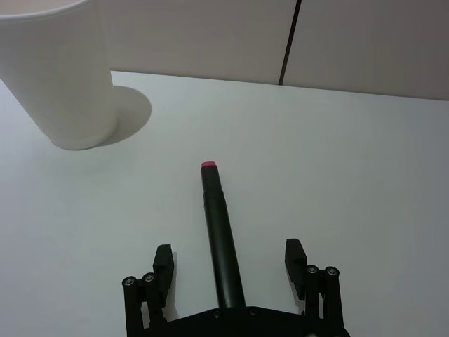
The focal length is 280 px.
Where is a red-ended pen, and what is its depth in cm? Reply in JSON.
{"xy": [228, 281], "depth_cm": 16.9}
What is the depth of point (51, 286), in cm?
18.0
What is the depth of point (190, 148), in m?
0.246
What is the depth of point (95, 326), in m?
0.167
